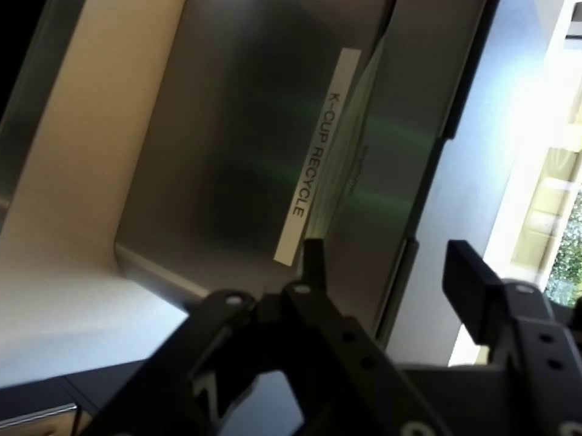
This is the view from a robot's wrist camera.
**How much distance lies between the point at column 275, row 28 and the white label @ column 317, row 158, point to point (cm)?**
The direct distance between the point at column 275, row 28 and the white label @ column 317, row 158 works out to 9.5 centimeters.

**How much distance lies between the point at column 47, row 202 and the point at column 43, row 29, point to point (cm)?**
The direct distance between the point at column 47, row 202 and the point at column 43, row 29 works out to 10.6 centimeters.

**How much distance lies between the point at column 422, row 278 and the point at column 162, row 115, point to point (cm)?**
The direct distance between the point at column 422, row 278 and the point at column 162, row 115 works out to 21.8 centimeters.

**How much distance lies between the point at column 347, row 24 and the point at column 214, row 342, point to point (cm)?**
The direct distance between the point at column 347, row 24 and the point at column 214, row 342 works out to 20.9 centimeters.

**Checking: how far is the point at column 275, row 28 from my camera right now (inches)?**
The point at column 275, row 28 has a depth from the camera of 11.0 inches.

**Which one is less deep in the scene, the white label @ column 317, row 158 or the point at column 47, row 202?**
For the white label @ column 317, row 158 versus the point at column 47, row 202, closer to the camera is the white label @ column 317, row 158.

